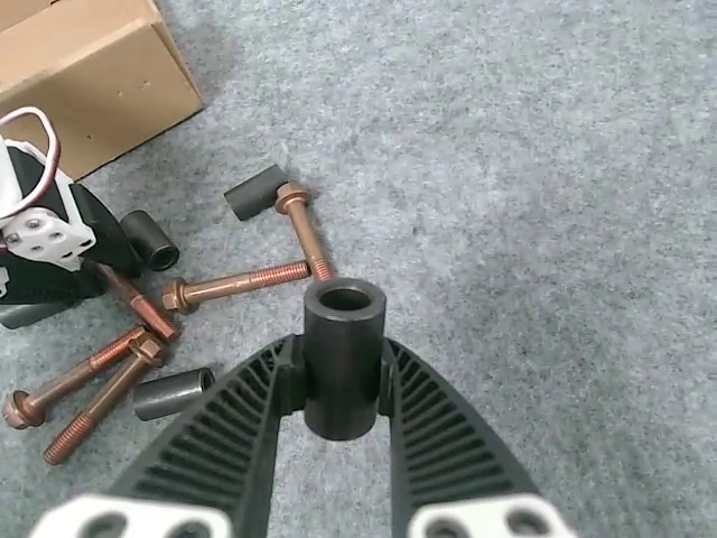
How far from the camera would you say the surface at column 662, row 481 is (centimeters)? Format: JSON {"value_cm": 20.5}
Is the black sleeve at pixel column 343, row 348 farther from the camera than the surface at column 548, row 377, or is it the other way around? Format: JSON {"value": "surface at column 548, row 377"}
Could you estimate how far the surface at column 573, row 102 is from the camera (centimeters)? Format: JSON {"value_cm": 28.6}
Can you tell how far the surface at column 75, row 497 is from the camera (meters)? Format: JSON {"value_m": 0.238}
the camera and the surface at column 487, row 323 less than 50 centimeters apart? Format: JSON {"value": true}
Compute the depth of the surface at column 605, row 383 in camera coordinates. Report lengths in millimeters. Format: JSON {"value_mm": 224}
